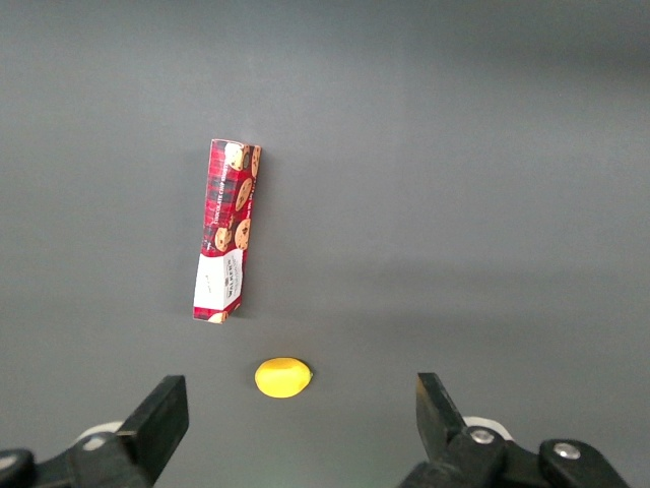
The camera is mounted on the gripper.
1. From where the camera sits, does pixel x=248, y=72 lie nearer than pixel x=381, y=397? Format: JSON
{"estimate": true}
2. Estimate the distance between the camera and pixel x=501, y=84. In metres, please. Format: JSON
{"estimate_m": 0.525}
3. Please report the distance between the lens and pixel x=111, y=388. In metres, please. Format: JSON
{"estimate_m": 0.611}
4. How far is pixel x=169, y=54 away from pixel x=131, y=191? In metres, please. Format: JSON
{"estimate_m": 0.189}
